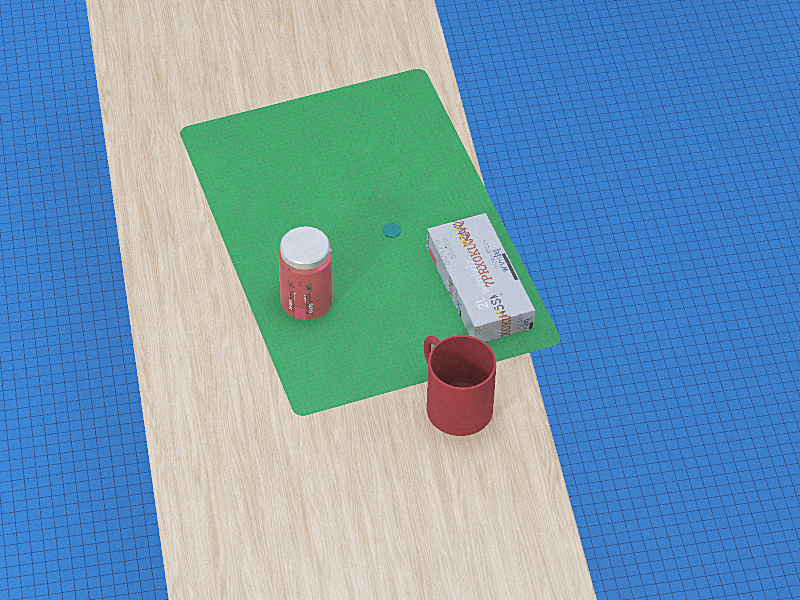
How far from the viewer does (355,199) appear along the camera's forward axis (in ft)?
11.012

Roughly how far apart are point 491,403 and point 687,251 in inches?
45.17

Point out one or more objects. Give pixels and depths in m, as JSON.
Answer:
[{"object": "mug", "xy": [460, 384], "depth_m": 3.147}]

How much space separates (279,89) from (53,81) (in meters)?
1.013

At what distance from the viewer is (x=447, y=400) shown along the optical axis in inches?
119.85

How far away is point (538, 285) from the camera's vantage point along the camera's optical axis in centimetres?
409.0

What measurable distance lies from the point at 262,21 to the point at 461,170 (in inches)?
16.71

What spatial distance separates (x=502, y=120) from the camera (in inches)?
170.67

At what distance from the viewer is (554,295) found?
407.6cm

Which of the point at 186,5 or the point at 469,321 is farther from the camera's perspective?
the point at 186,5

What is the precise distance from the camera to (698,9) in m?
4.524

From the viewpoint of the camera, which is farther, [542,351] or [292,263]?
[542,351]

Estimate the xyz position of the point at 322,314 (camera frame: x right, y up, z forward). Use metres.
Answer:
(-0.106, -0.020, 3.214)

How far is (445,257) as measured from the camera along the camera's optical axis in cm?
323.8

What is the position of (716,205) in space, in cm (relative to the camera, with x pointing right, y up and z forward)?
(56.7, 16.9, 421.0)

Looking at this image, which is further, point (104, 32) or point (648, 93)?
point (648, 93)

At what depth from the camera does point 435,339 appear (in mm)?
3085

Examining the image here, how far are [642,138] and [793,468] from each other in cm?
76.0
